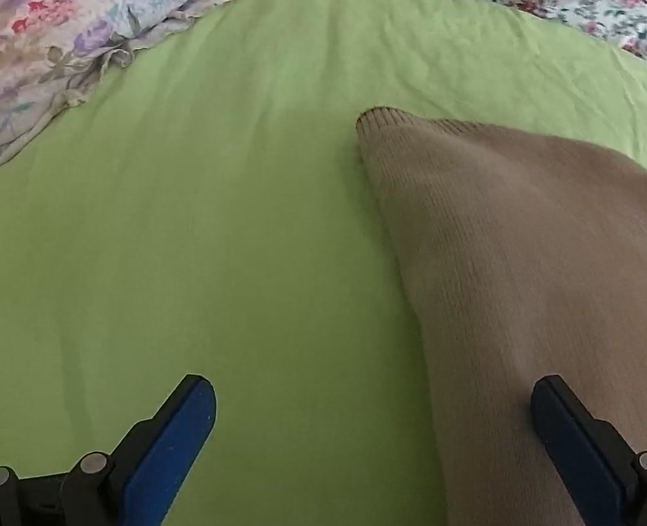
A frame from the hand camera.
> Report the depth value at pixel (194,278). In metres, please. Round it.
I'd estimate 0.19 metres.
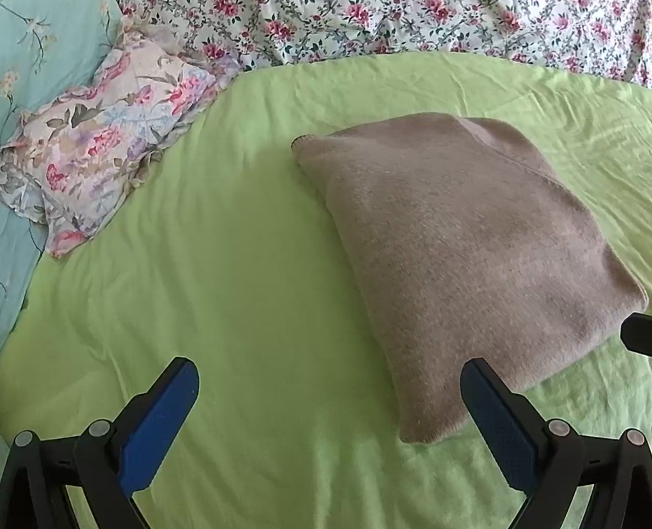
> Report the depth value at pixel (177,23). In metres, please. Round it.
I'd estimate 0.43 metres.
